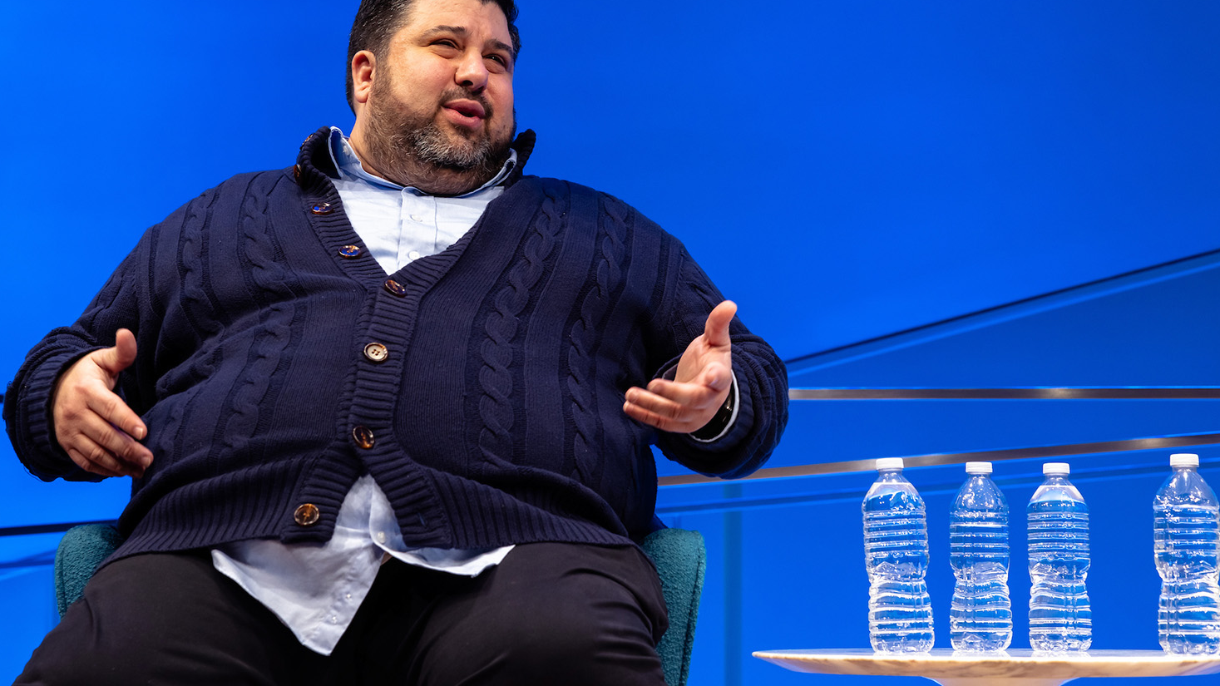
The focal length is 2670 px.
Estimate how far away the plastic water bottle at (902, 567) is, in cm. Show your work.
Edges: (891, 457), (903, 653)
Physical size ≈ 28.7 cm
Apparent size = √((903 − 891)² + (653 − 457)²) = 196 px
Depth = focal length × physical size / apparent size = 2670 × 28.7 / 196 = 391.0 cm
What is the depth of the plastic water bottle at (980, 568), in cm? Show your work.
Edges: (979, 462), (982, 652)
Physical size ≈ 28.5 cm
Apparent size = √((982 − 979)² + (652 − 462)²) = 190 px
Depth = focal length × physical size / apparent size = 2670 × 28.5 / 190 = 400.5 cm
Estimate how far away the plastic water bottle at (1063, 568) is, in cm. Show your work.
Edges: (1057, 462), (1060, 652)
Physical size ≈ 28.0 cm
Apparent size = √((1060 − 1057)² + (652 − 462)²) = 190 px
Depth = focal length × physical size / apparent size = 2670 × 28.0 / 190 = 393.5 cm
